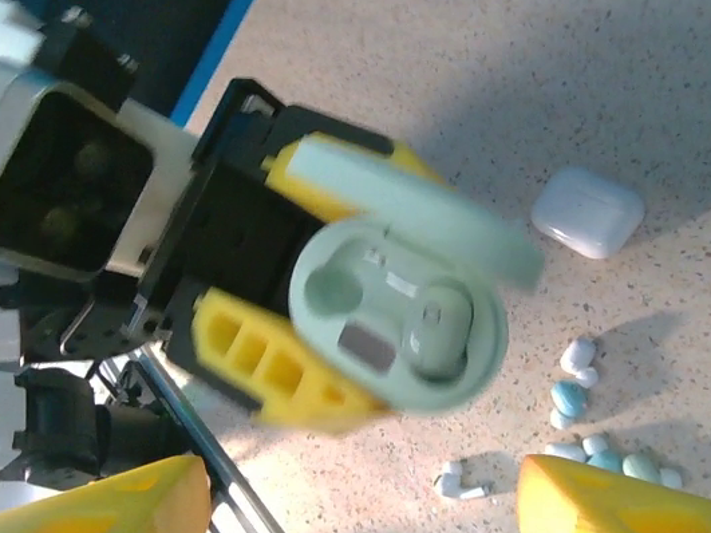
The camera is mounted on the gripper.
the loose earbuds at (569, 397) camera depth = 29 centimeters
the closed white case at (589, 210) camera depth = 30 centimeters
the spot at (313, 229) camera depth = 19 centimeters
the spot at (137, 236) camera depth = 17 centimeters
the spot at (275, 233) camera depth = 19 centimeters
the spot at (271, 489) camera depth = 41 centimeters
